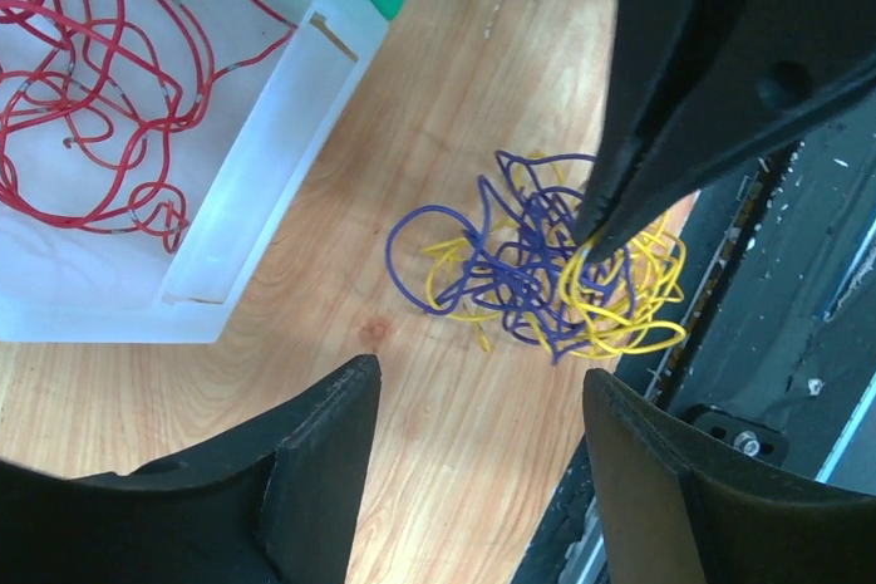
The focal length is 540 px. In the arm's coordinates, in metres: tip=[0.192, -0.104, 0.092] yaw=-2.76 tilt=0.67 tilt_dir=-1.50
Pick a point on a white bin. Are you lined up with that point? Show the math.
White bin: pixel (42, 283)
Going straight down, the gripper lands at: (436, 302)
Error right in the picture ≈ -0.110 m
Error up in the picture ≈ 0.026 m
Picture right, in the arm's axes = (cos(yaw), sin(yaw)) = (cos(-2.76), sin(-2.76)) = (-0.928, -0.372)
Picture up, in the arm's axes = (-sin(yaw), cos(yaw)) = (0.372, -0.928)
Move = error right × picture right + error up × picture up = -0.110 × (-0.928, -0.372) + 0.026 × (0.372, -0.928) = (0.112, 0.017) m
New position = tip + move = (0.192, -0.104) + (0.112, 0.017) = (0.304, -0.087) m
Distance to move = √(0.112² + 0.017²) = 0.113 m
Lined up (within 0.02 m)? 0.113 ≥ 0.02, so no
